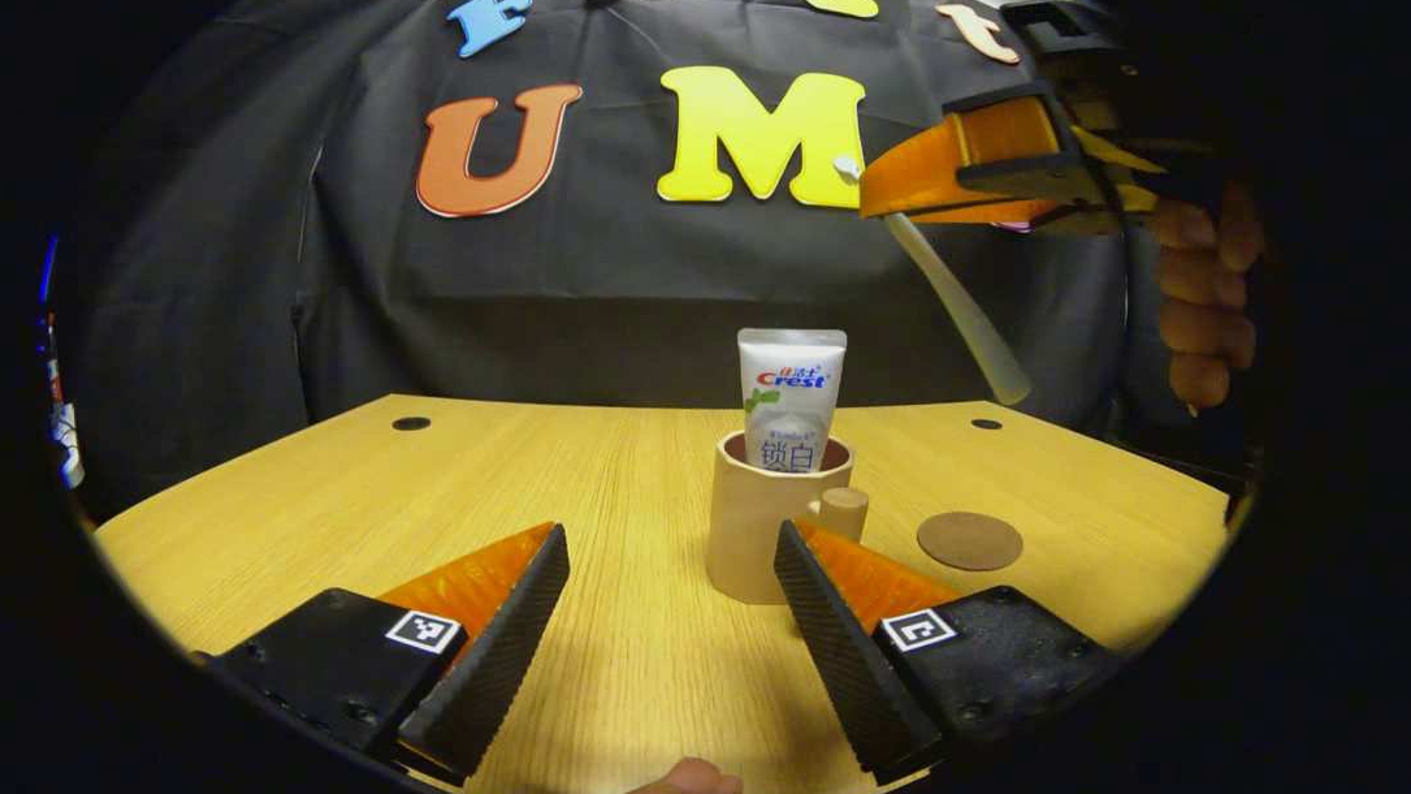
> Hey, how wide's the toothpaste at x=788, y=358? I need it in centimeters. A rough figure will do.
4 cm
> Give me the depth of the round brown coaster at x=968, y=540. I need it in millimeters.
226 mm
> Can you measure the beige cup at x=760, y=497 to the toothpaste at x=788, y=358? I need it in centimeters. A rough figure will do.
8 cm
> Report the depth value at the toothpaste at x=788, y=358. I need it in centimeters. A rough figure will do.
17 cm
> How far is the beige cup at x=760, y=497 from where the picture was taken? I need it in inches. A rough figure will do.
7 in
